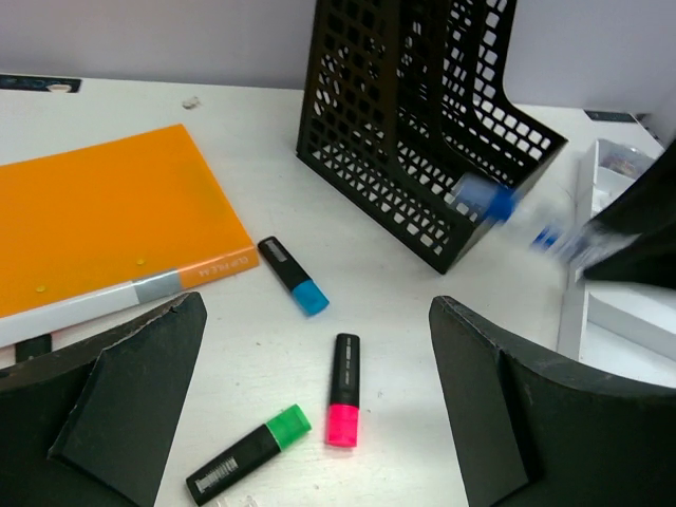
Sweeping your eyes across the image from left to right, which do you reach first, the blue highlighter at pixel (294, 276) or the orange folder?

the orange folder

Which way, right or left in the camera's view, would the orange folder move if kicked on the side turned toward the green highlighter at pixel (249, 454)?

left

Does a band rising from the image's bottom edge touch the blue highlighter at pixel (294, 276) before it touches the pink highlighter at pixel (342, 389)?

no

